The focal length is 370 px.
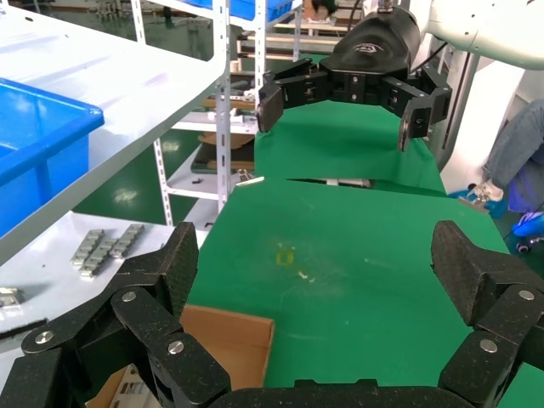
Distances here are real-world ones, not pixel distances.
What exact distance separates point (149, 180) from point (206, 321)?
2044mm

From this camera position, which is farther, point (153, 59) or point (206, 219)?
point (206, 219)

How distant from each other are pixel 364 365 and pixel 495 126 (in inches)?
74.30

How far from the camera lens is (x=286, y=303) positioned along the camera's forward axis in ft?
2.009

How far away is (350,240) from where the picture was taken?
75.9 centimetres

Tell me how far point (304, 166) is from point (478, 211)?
66.7 centimetres

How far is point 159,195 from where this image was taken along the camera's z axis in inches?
90.47

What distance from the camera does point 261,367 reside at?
0.507 meters

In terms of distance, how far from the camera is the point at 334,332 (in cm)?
57.0

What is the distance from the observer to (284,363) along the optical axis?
52.3cm

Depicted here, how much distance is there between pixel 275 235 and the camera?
2.497 ft

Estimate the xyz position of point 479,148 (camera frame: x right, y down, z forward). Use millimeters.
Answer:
(1169, -313, 2022)

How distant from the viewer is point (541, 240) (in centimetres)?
231.0

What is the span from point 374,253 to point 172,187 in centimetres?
133.9

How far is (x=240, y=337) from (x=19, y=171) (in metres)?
0.360

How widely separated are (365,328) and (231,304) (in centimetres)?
21.8

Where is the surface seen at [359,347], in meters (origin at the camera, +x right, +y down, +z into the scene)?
(0.132, 0.217, 0.549)

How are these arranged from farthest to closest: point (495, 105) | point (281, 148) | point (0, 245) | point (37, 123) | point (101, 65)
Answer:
point (495, 105)
point (281, 148)
point (101, 65)
point (37, 123)
point (0, 245)

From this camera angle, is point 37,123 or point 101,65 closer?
point 37,123

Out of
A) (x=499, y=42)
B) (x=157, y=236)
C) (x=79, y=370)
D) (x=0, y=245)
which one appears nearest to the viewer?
(x=79, y=370)

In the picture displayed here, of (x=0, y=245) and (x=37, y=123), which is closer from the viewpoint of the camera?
(x=0, y=245)

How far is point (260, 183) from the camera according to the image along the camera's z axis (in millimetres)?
928

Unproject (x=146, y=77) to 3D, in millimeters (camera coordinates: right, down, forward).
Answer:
(-208, -211, 627)
